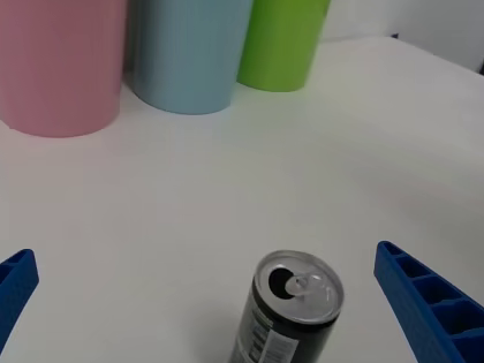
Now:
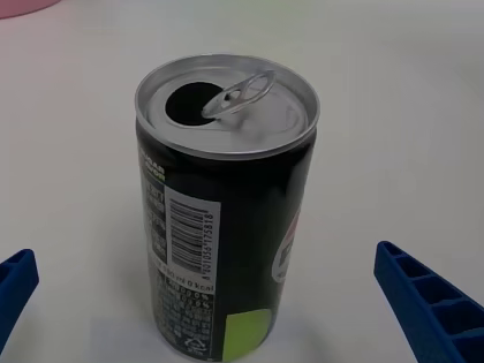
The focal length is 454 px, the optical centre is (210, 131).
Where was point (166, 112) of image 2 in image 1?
[269, 289]
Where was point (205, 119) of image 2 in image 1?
[288, 294]
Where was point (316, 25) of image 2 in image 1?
[311, 159]
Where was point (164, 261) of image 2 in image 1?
[255, 362]
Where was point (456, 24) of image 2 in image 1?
[412, 165]
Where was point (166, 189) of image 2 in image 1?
[271, 331]
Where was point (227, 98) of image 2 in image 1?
[298, 282]
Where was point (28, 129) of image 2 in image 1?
[119, 244]
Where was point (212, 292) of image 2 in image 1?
out of view
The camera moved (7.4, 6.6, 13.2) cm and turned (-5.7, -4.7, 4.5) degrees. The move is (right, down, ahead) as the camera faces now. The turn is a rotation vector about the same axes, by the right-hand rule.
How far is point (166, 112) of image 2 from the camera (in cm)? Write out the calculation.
In image 1: (269, 289)
Lens distortion: small
Without the rotation = (269, 289) rotated by (5.7, 4.7, -4.5) degrees = (315, 235)
Shift in x = 315 − 166 = 149 px
Pixels from centre = 315 − 210 = 105 px
Depth = (focal length × move right − pixels from centre × move ahead) / shift = (454 × 7.4 − 105 × 13.2) / 149 = (3359.6 − 1386) / 149 = 1973.6 / 149 = 13.2 cm
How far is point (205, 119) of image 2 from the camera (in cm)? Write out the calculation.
In image 1: (288, 294)
Lens distortion: small
Without the rotation = (288, 294) rotated by (5.7, 4.7, -4.5) degrees = (335, 239)
Shift in x = 335 − 205 = 130 px
Pixels from centre = 335 − 210 = 125 px
Depth = (focal length × move right − pixels from centre × move ahead) / shift = (454 × 7.4 − 125 × 13.2) / 130 = (3359.6 − 1650) / 130 = 1709.6 / 130 = 13.2 cm
